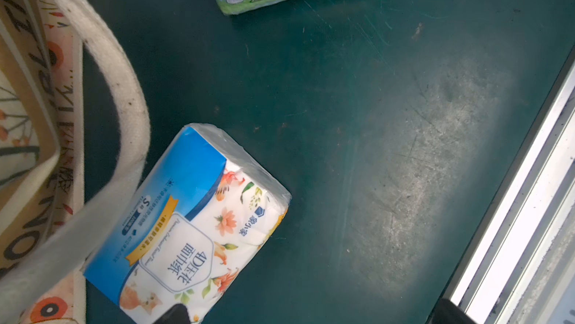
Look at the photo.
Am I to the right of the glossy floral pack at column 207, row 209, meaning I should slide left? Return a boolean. true
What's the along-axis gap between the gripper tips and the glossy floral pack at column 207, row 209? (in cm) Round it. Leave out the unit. 6
